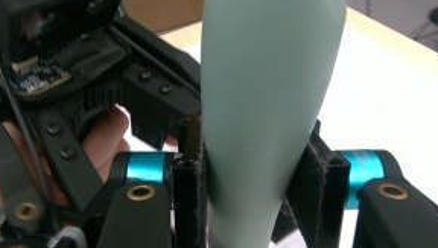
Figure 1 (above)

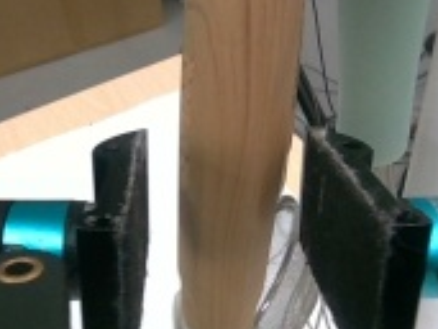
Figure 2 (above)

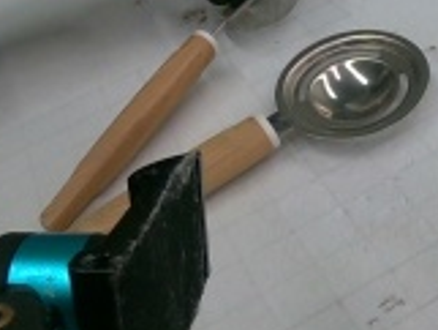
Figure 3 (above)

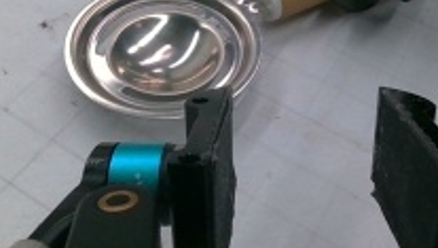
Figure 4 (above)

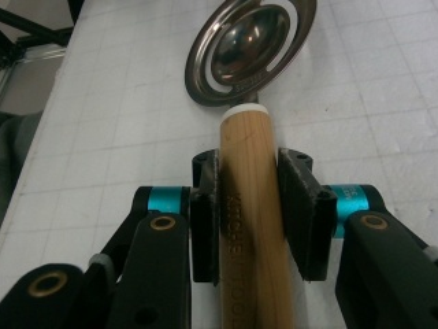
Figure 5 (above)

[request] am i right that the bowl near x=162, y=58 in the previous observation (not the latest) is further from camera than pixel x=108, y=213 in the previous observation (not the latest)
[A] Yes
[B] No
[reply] A
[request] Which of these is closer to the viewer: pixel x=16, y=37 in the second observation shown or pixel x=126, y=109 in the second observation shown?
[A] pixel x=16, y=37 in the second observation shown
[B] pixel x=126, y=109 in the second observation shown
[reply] B
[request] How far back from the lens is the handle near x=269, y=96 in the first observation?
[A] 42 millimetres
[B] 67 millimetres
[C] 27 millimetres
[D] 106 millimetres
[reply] B
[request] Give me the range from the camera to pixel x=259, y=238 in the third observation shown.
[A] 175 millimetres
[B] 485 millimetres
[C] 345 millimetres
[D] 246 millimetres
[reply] D
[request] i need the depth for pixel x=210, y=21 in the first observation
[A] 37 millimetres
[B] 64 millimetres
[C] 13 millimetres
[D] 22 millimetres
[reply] B
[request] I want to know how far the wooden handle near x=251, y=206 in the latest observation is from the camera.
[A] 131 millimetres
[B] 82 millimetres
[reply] B
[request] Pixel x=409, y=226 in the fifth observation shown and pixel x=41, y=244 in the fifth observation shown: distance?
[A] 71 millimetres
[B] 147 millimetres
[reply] B
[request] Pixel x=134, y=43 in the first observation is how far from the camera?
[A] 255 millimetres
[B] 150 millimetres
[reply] B
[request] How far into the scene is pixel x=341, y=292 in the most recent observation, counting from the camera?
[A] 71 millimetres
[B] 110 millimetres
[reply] A
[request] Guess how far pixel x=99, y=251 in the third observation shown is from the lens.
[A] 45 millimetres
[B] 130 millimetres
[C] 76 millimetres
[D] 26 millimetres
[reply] C
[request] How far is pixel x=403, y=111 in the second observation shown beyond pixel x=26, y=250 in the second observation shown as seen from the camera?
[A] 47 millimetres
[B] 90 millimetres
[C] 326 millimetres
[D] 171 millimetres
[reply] B
